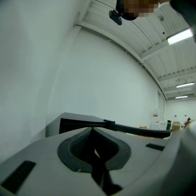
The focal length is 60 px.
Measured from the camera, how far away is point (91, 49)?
871mm

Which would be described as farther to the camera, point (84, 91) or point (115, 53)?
point (115, 53)

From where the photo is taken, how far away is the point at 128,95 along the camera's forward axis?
3.851ft

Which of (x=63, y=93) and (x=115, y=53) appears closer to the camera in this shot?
(x=63, y=93)

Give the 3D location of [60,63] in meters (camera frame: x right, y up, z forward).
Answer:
(-0.454, 0.423, 0.591)

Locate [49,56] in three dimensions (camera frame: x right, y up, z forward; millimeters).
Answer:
(-553, 489, 482)

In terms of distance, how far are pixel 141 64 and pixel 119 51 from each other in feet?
3.632

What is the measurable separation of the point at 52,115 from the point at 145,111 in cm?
216.0

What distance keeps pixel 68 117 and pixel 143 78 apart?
2333 mm

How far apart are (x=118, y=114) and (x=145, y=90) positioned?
4.874 feet

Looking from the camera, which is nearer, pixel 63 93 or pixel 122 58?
pixel 63 93

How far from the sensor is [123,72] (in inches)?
46.61

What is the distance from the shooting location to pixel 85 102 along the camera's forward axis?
2.403ft

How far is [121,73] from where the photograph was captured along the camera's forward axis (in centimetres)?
114.1

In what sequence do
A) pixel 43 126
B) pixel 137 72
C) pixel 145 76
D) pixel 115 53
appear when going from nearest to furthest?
pixel 43 126 < pixel 115 53 < pixel 137 72 < pixel 145 76

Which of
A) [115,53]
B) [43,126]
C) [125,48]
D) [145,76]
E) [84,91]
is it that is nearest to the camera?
[43,126]

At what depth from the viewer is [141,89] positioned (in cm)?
153.2

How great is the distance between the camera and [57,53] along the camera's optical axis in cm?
56.9

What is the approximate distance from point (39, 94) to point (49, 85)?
0.474 feet

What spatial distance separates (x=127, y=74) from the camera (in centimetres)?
125.8

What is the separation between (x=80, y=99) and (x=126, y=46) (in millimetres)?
1763

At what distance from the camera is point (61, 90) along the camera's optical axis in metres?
0.602

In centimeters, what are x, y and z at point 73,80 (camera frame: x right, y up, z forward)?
(-29.5, 22.1, 68.6)
